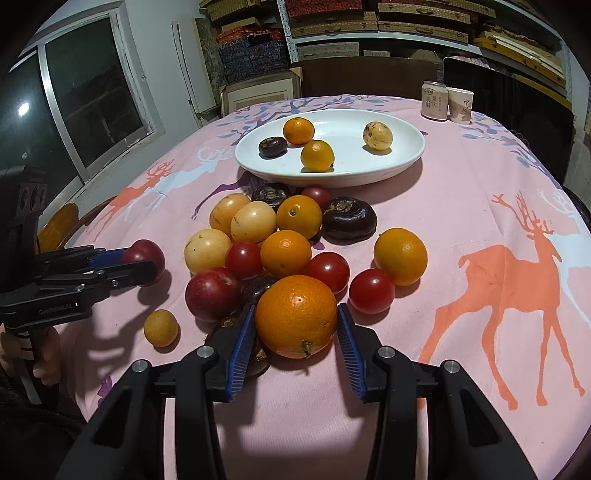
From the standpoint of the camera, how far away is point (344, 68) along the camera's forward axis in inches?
39.56

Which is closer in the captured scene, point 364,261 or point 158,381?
point 158,381

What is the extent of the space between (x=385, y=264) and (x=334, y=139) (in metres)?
0.26

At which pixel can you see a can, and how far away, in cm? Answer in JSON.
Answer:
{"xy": [434, 100], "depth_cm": 34.6}

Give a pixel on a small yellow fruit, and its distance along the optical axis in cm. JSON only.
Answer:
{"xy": [160, 328], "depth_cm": 13.1}

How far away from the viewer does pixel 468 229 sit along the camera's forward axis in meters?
0.16

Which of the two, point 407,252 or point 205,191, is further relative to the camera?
point 205,191

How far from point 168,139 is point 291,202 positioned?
1.50m

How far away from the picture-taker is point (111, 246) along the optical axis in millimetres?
246

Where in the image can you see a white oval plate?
(406, 159)

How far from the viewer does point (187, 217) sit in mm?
256

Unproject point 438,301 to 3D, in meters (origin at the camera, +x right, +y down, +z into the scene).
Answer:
(0.094, 0.033, 0.128)

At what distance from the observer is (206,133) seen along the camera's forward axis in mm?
515

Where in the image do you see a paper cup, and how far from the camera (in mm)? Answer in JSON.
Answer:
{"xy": [459, 105], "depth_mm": 330}

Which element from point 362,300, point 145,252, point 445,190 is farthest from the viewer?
point 445,190

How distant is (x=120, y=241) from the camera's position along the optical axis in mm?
248

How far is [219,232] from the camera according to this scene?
0.18 metres

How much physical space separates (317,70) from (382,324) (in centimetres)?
149.3

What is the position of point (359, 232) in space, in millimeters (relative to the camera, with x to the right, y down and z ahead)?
(50, -15, 175)

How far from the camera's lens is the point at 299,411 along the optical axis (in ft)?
0.34

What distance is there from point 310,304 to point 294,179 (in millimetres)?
137

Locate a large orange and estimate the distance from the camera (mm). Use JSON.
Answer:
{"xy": [297, 316], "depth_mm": 104}
